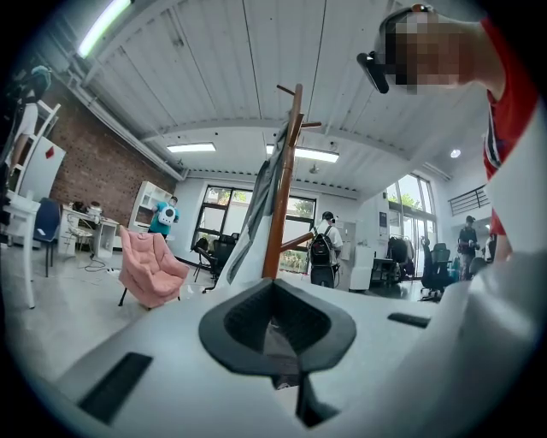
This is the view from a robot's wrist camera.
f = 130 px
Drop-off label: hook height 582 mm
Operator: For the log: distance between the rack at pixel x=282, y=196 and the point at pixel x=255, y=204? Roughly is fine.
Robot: 8 cm.
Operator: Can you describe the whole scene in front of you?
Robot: I'm in a bright indoor workspace with a white ribbed ceiling, strip lights and large windows. A wooden stand with grey fabric hanging on it rises in front of me, with a pink armchair to its left. Several people, desks and office chairs are spread around the room.
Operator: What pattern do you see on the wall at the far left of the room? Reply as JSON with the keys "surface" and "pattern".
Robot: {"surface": "left wall", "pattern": "brown brickwork"}
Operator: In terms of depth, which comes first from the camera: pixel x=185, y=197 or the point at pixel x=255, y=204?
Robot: The point at pixel x=255, y=204.
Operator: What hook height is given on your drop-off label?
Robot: The label gives a hook height of 582 mm.
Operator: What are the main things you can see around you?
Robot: Wooden stand, grey fabric, pink armchair, desks, office chairs, windows, people, ceiling lights.
